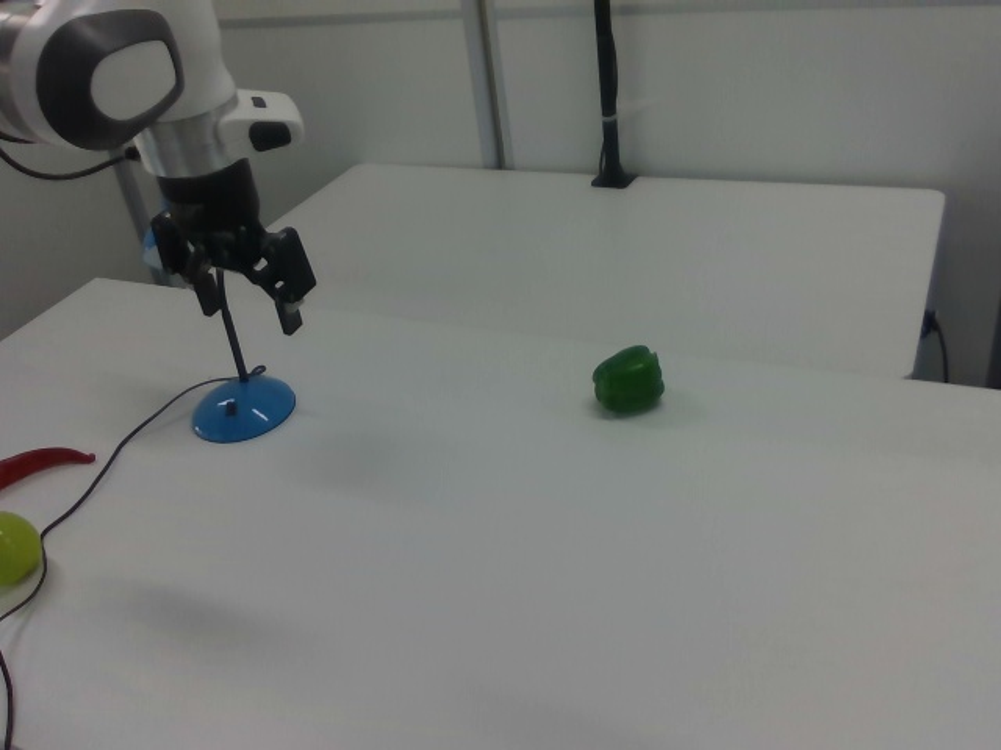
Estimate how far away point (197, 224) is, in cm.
77.9
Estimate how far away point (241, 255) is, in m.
0.82
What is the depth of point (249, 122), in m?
0.74
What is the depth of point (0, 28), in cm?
62.5
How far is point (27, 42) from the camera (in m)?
0.61
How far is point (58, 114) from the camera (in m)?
0.62
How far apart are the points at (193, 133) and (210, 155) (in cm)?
2.2
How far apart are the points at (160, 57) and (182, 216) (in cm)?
15.3
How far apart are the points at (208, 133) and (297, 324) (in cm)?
19.3
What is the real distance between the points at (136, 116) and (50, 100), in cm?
5.6
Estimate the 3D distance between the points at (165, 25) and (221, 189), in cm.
13.7
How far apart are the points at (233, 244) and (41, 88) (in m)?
0.23
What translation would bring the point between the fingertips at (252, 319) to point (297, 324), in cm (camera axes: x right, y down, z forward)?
4.9, 0.6, -3.0
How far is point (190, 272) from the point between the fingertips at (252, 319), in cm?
7.0
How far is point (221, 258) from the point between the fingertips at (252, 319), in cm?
7.5
